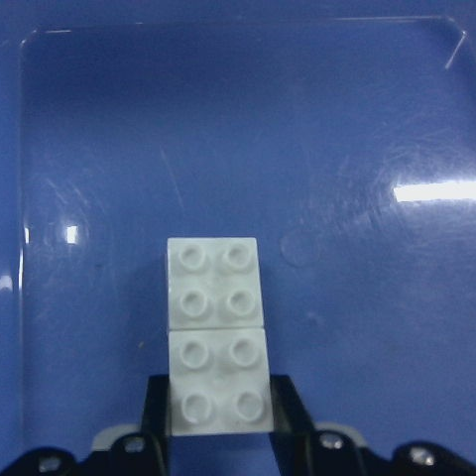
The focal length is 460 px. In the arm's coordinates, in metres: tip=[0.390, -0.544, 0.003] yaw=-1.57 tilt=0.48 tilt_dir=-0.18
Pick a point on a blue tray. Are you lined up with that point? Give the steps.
Blue tray: pixel (98, 131)
Going straight down, the gripper lands at: (220, 407)
Error right in the image ≈ -0.049 m
Error up in the image ≈ 0.111 m
Image right, in the arm's axes = (cos(yaw), sin(yaw)) = (cos(-1.57), sin(-1.57)) = (0.001, -1.000)
Image up, in the arm's axes = (-sin(yaw), cos(yaw)) = (1.000, 0.001)
Move = error right · image right + error up · image up = -0.049 · (0.001, -1.000) + 0.111 · (1.000, 0.001) = (0.111, 0.049) m
New position = tip + move = (0.390, -0.544) + (0.111, 0.049) = (0.501, -0.495) m
Distance to move = √(0.111² + 0.049²) = 0.121 m
Lined up (within 0.02 m)? 0.121 ≥ 0.02, so no
